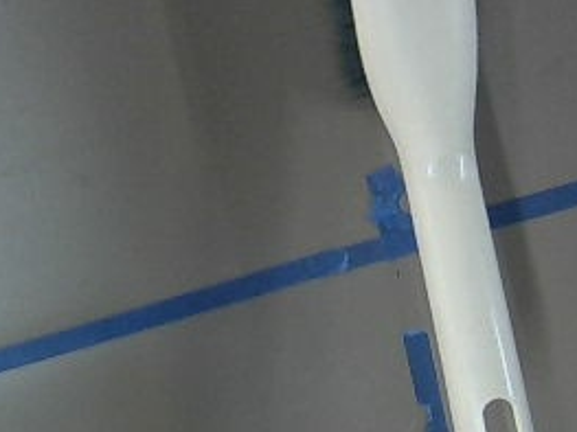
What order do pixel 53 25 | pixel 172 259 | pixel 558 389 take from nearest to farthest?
1. pixel 53 25
2. pixel 172 259
3. pixel 558 389

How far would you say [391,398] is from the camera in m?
0.414

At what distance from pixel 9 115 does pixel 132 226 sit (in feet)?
0.200

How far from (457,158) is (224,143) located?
0.296 ft

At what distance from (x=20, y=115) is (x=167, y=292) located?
3.41 inches

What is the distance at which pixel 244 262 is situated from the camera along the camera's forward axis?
39.3 cm

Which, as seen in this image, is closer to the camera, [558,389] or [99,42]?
[99,42]

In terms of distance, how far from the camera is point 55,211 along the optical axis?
0.379m

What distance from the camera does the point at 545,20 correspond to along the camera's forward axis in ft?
1.271

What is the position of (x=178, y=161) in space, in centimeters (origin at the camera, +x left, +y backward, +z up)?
(4.1, -38.1, 2.0)

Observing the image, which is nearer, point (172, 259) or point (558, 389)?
point (172, 259)

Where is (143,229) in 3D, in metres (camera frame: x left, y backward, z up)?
(0.055, -0.385, -0.005)

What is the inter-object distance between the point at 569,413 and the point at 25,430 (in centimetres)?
22.3

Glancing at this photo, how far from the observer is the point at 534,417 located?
0.424 meters

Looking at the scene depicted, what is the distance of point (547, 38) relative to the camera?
38.9cm

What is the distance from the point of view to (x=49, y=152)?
0.374 metres

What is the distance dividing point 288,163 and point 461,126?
75mm

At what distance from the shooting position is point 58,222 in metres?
0.380

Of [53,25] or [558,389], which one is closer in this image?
[53,25]

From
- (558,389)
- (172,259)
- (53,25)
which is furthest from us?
(558,389)

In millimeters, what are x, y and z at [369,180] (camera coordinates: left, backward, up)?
(-30, -392, 13)

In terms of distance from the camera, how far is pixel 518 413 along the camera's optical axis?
0.345 m

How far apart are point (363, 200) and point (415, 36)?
85mm
